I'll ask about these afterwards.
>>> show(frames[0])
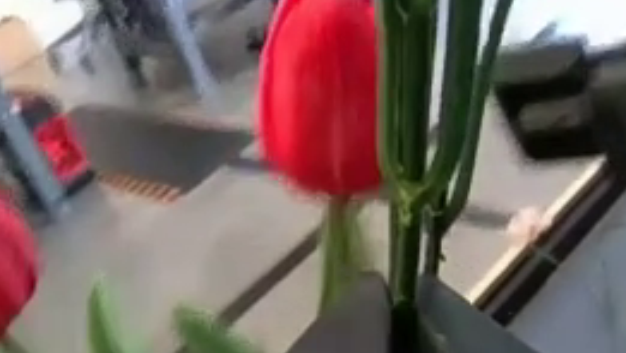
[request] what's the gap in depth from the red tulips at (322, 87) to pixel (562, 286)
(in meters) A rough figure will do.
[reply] 0.4 meters
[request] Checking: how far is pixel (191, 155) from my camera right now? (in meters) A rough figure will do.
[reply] 3.1 meters
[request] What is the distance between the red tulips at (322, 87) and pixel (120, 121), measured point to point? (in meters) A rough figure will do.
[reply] 3.6 meters
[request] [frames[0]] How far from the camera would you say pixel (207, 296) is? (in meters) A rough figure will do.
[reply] 2.2 meters
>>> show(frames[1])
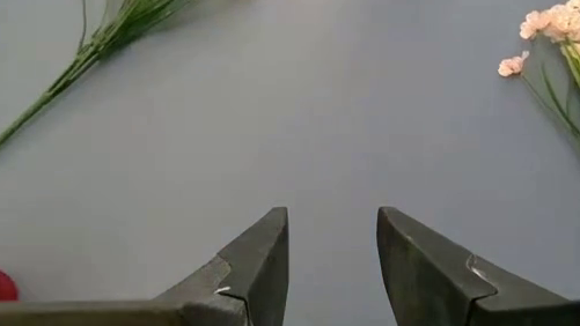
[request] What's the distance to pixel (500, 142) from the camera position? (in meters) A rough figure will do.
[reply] 0.3 meters
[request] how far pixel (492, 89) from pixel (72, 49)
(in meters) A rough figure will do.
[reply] 0.4 meters
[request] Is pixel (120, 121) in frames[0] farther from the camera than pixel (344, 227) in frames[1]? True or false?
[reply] true
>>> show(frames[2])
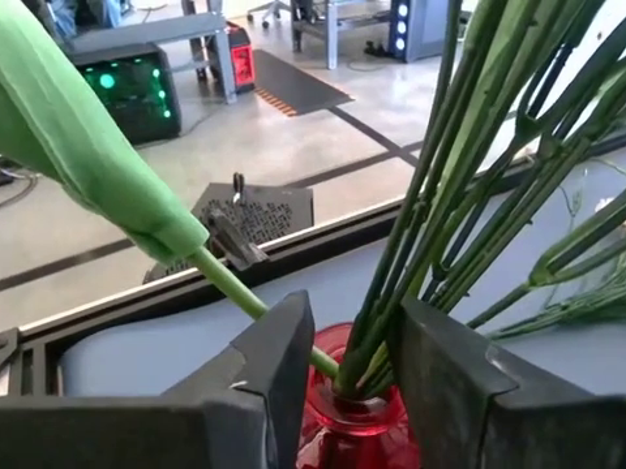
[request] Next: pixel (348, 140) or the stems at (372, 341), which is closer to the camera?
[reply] the stems at (372, 341)
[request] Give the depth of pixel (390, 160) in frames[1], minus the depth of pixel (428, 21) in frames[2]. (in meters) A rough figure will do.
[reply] -2.9 meters
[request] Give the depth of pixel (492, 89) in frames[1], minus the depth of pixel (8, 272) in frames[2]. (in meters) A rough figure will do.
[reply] -1.3 meters
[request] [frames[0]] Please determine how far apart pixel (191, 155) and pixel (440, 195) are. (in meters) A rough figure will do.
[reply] 3.0 meters
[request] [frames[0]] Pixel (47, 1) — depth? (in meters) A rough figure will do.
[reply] 4.1 meters
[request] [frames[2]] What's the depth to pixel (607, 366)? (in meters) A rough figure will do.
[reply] 0.3 meters
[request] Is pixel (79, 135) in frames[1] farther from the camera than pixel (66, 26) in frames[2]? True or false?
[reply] false
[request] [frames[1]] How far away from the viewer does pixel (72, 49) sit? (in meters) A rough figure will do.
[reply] 0.3 meters
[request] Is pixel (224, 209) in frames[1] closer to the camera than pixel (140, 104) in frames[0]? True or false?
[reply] true
